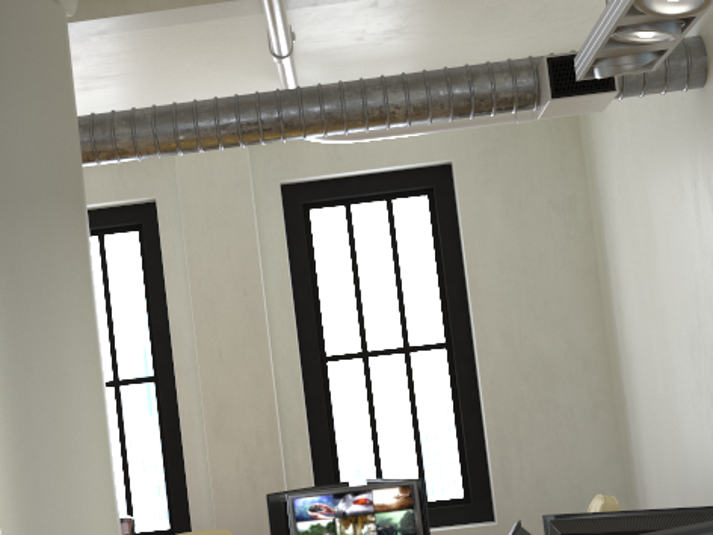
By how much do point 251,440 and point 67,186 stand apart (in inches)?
252

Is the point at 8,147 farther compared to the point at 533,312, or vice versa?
the point at 533,312

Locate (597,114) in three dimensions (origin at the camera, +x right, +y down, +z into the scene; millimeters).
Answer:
(2008, -1277, 11594)

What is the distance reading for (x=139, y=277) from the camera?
1906 centimetres

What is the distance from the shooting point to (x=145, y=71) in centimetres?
998

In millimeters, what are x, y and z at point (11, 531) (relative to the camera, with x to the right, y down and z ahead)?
(-1461, 1114, 5518)

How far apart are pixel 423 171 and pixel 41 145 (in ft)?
23.5

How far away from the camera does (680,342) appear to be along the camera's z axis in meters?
9.59

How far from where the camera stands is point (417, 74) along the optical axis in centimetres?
832

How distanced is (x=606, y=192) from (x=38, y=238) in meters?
6.88

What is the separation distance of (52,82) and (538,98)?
349 centimetres

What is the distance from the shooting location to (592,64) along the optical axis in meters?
5.11

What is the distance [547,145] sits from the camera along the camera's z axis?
1241cm

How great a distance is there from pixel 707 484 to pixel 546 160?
4.04 meters

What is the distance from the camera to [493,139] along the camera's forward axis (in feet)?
40.7

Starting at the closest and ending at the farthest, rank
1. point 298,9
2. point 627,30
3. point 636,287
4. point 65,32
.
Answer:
point 627,30, point 65,32, point 298,9, point 636,287

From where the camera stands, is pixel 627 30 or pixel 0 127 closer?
pixel 627 30

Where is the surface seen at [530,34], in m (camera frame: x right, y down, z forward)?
(1.30, -1.75, 10.38)

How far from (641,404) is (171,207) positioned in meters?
4.53

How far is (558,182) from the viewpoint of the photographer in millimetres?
12369

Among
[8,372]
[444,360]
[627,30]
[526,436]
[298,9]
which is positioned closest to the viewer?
[627,30]

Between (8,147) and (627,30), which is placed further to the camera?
(8,147)

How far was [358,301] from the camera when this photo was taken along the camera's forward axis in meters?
12.6
